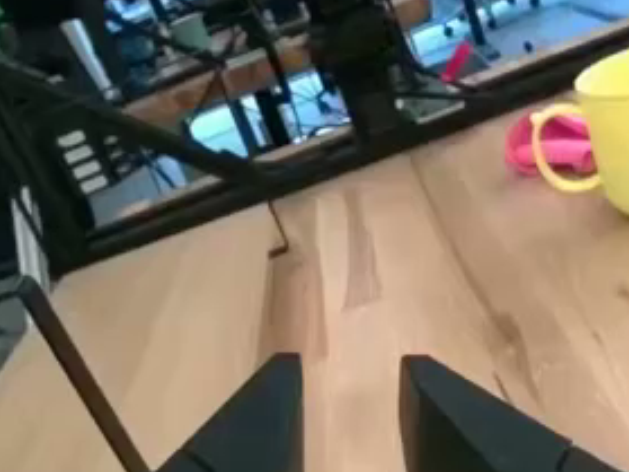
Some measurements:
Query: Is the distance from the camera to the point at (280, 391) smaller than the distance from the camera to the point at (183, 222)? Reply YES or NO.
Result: YES.
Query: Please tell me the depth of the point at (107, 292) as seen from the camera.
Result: 0.706 meters, roughly.
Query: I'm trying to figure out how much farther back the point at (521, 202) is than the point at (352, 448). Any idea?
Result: Something like 0.181 meters.
